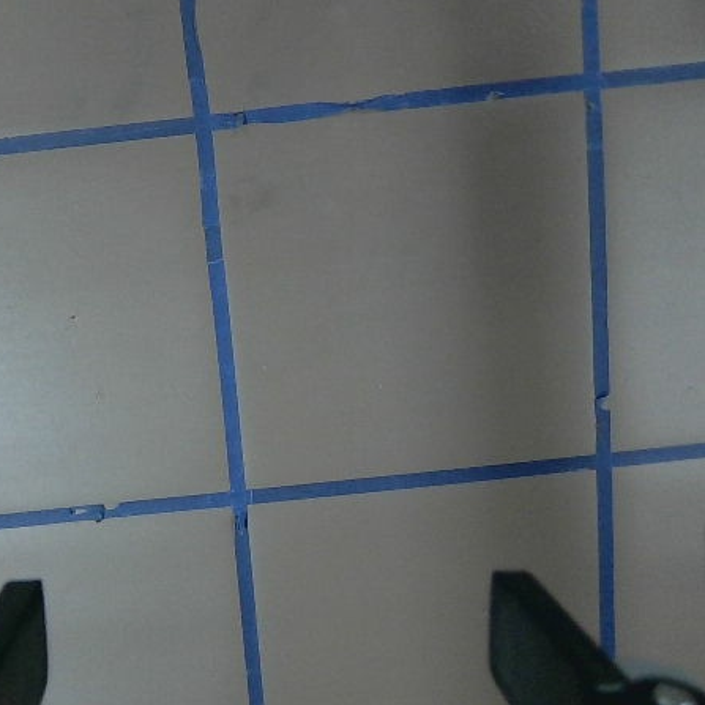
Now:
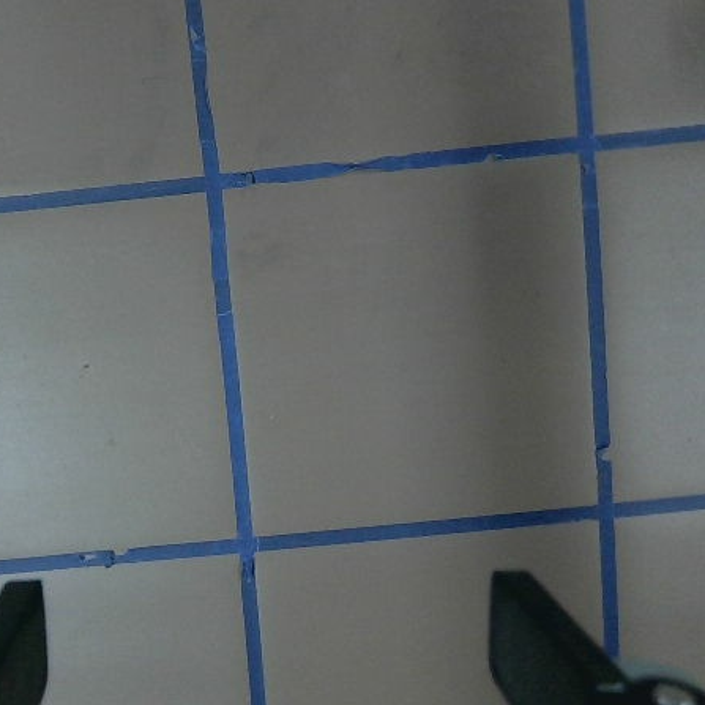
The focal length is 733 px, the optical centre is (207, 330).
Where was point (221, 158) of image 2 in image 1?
[211, 97]
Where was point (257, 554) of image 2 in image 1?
[250, 506]
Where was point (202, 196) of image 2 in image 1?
[191, 138]
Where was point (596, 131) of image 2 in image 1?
[603, 68]
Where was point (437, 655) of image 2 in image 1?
[432, 606]
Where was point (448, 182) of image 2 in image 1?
[448, 122]
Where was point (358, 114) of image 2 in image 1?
[355, 50]
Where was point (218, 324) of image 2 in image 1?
[209, 272]
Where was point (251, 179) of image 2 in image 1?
[243, 119]
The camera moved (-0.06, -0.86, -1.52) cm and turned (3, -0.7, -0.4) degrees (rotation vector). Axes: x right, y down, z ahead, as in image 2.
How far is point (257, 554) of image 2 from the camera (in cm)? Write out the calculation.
In image 1: (250, 506)
Lens distortion: small
With the camera's turn undone = (250, 506) rotated by (-3, 0.7, 0.4) degrees = (258, 548)
Parallax in y = 548 - 554 = -6 px, too small to triangulate
Estimated depth: about 49.8 cm
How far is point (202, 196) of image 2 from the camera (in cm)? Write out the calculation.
In image 1: (191, 138)
Lens distortion: small
With the camera's turn undone = (191, 138) rotated by (-3, 0.7, 0.4) degrees = (201, 178)
Parallax in y = 178 - 196 = -18 px
Pixels from centre = 178 - 330 = -152 px
Depth = (focal length * move down - pixels from centre * move ahead) / parallax = (733 * (-0.86) - (-152) * (-1.52)) / (-18) = (-630.38 - 231.04) / (-18) = -861.42 / (-18) = 47.9 cm
